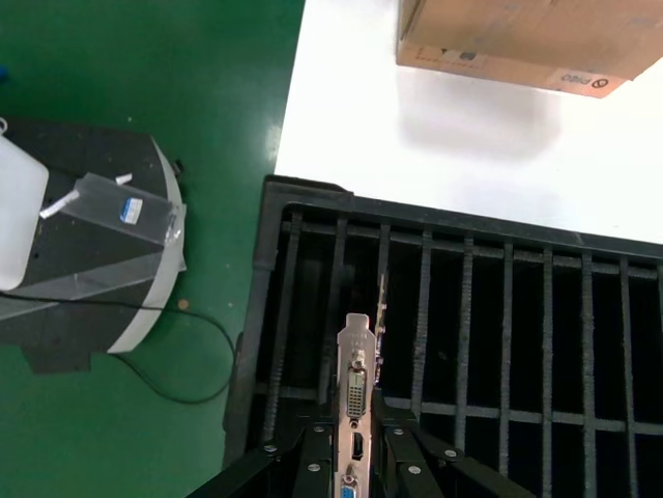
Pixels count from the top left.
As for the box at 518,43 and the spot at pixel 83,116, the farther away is the spot at pixel 83,116.
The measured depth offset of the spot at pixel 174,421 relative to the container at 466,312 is 65.8 cm.
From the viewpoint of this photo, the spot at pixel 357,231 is 35.9 cm away.
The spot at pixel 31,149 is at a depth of 86.7 cm.
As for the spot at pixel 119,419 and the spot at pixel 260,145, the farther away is the spot at pixel 260,145.
